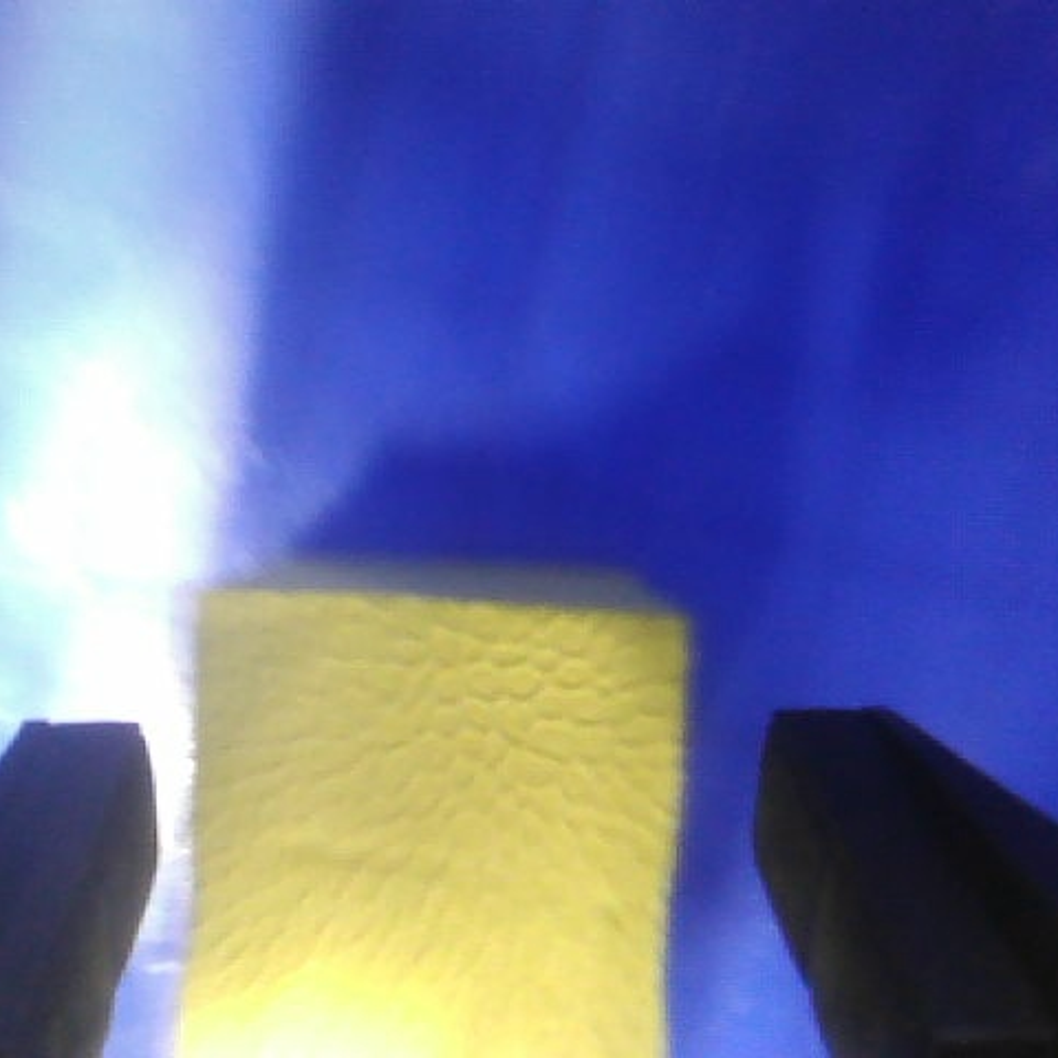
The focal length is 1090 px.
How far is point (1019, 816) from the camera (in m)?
0.088
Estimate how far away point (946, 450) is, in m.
0.187
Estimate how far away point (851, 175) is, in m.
0.184
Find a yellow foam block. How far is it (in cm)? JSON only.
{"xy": [439, 781], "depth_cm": 13.4}
